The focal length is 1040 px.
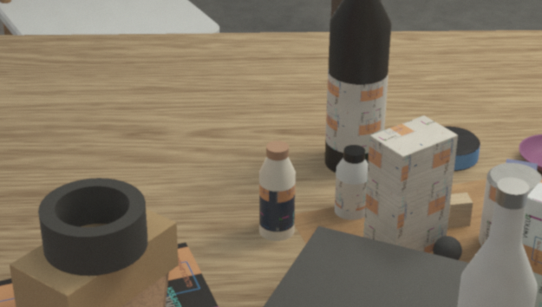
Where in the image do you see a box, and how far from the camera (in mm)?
(409,184), 1307 mm

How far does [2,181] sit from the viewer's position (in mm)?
1545

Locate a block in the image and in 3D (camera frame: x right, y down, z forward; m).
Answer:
[460,211], at (0.261, 0.080, 1.434)

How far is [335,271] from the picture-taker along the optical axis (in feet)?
4.004

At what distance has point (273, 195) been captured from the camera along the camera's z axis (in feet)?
4.534

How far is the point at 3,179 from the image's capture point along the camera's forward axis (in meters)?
1.549

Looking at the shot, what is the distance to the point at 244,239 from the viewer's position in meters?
1.422

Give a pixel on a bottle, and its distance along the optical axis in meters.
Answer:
(277, 193), 1.380 meters

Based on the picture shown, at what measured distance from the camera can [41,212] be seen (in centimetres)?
106.0

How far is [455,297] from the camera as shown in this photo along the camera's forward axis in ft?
3.865

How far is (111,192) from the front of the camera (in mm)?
1105
